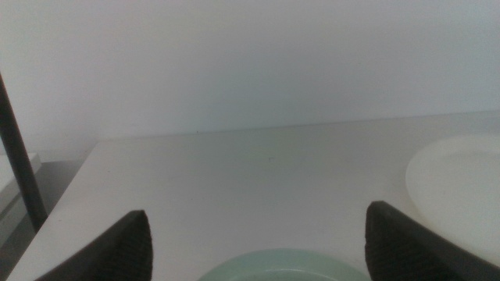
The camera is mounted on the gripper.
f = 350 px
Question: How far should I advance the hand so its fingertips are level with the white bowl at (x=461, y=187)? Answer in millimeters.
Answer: Roughly 306 millimeters.

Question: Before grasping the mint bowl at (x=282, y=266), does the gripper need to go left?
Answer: No.

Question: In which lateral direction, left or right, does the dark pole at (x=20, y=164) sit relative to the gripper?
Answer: Left.

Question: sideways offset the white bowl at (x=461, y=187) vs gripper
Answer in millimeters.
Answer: 269 millimeters to the right.

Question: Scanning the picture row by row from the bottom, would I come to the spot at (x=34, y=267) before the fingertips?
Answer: Yes.

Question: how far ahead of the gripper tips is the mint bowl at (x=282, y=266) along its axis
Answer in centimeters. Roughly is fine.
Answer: Roughly 18 centimeters.

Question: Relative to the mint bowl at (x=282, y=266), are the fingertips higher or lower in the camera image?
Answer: Higher.

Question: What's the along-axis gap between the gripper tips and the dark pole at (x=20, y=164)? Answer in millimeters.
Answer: Roughly 253 millimeters.

